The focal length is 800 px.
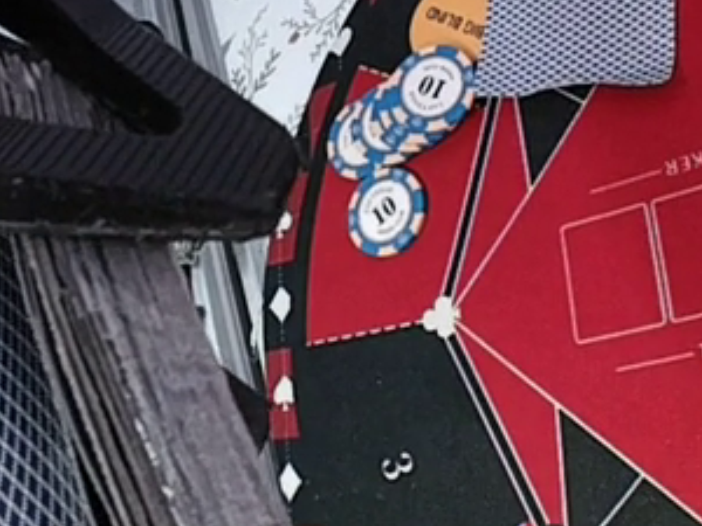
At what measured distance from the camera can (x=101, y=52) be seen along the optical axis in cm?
9.9

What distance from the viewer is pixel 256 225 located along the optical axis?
3.65 inches

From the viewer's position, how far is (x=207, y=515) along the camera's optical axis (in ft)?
0.228

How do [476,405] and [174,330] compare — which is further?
[476,405]

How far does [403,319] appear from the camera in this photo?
13.16 inches

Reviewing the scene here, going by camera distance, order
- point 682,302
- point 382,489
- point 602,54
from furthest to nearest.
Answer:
point 382,489 → point 602,54 → point 682,302

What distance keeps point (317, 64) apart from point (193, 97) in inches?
12.35

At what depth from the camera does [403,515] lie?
0.314 meters

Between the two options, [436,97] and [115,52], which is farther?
[436,97]

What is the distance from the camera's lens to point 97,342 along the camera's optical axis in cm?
8.2

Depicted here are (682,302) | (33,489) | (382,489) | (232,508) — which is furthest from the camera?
(382,489)

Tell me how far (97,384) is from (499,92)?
0.871ft

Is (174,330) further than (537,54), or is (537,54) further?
(537,54)

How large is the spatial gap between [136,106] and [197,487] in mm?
52

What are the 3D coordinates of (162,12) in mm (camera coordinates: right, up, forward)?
(-125, 165, 501)

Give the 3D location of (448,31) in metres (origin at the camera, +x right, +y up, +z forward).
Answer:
(0.044, 0.102, 0.343)

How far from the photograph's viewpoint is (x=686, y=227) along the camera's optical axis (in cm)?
26.7

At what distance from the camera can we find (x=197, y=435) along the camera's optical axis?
3.00 inches

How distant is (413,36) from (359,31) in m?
0.036

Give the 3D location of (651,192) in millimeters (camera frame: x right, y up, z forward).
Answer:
(110, 24, 278)

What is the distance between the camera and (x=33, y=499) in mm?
93

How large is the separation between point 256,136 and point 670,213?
8.59 inches

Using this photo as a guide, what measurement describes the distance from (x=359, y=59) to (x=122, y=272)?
0.998 ft
